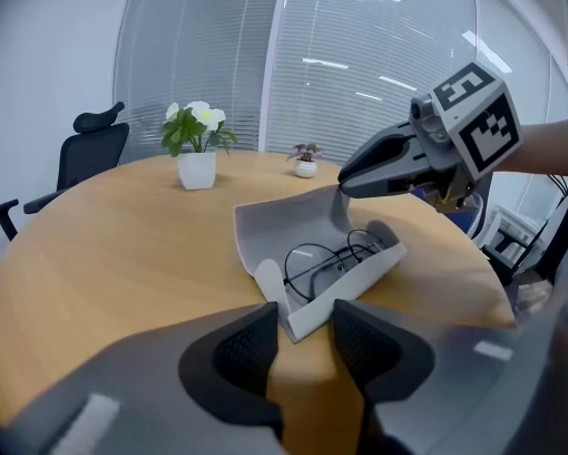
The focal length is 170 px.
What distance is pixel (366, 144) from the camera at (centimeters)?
The depth is 18.6 cm.
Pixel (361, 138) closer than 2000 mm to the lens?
Yep
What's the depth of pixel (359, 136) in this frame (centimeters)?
The depth is 71.4 cm.
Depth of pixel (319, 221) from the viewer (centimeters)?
Around 18.7 cm.
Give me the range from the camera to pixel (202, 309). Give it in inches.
Roughly 4.5 in from the viewpoint.
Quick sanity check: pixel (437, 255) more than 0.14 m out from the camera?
Yep
